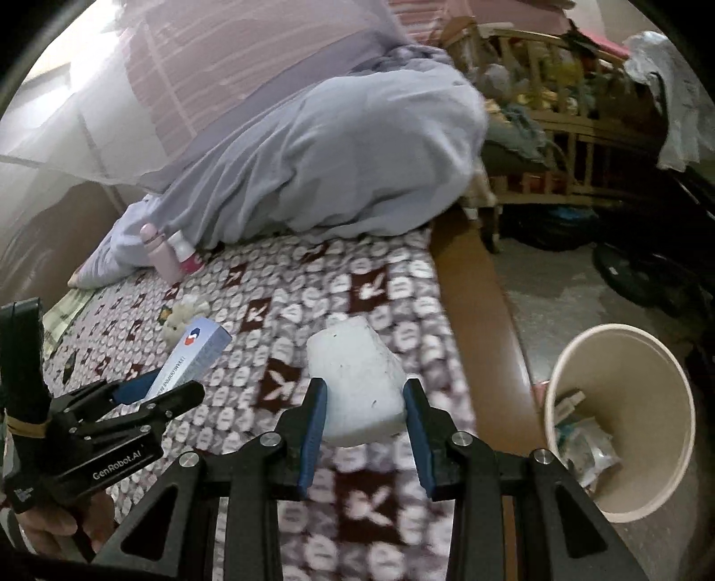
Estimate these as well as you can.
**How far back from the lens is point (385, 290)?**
I'd estimate 0.29m.

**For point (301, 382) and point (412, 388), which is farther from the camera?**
Point (301, 382), I'd say.

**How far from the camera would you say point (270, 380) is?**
Roughly 0.26m.

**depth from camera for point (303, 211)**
The camera is 0.36m from point (303, 211).

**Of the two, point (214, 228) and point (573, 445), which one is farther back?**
I'd go with point (214, 228).

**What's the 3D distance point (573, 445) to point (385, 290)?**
Around 0.43m.

